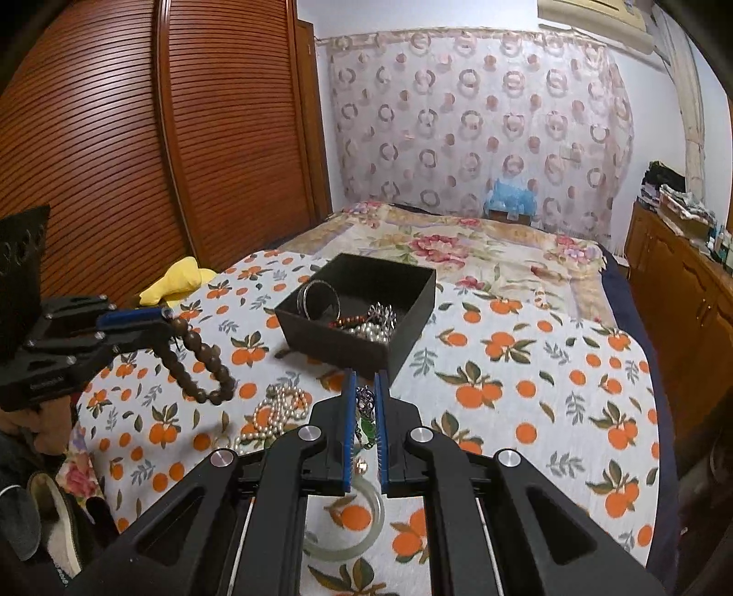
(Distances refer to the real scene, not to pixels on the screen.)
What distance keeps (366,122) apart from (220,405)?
7.417 feet

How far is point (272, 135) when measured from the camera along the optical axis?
1038 mm

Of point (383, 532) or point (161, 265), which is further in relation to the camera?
point (161, 265)

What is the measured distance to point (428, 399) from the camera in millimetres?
241

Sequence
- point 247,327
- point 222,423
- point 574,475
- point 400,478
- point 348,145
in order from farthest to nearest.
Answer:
point 348,145
point 247,327
point 222,423
point 574,475
point 400,478

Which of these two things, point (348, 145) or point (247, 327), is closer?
point (247, 327)

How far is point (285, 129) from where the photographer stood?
109.5 cm

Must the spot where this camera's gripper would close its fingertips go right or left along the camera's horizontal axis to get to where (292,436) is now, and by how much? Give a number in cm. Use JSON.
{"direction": "left", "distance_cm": 2.3}

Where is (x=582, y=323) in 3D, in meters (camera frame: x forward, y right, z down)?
(0.281, 0.277, 0.019)

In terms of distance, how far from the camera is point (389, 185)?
2.129 meters

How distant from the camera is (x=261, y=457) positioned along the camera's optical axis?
72mm

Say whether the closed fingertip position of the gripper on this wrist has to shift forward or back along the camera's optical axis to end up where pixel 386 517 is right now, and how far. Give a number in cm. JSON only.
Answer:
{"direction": "forward", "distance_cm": 3.2}

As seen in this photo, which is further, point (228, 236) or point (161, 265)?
point (228, 236)

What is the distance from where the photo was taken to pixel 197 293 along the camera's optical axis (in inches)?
17.37

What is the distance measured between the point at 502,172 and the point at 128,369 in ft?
7.187

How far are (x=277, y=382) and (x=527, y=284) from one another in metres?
0.885

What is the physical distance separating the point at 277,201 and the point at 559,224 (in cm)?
184.6

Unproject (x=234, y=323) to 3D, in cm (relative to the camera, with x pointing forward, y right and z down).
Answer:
(35.7, -17.8, 2.0)

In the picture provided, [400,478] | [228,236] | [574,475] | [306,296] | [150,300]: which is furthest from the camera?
[228,236]

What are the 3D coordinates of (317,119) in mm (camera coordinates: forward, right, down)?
(1850, -375, -1495)

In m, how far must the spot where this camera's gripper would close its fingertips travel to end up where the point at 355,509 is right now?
0.116

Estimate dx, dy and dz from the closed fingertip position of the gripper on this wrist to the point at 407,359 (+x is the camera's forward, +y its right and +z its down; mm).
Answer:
(153, 42, 14)

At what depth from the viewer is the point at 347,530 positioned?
15.5 centimetres

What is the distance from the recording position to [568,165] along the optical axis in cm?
136.7

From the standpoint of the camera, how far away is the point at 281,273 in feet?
1.497

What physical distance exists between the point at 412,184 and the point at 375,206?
0.750 m

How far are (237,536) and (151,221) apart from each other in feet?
3.333
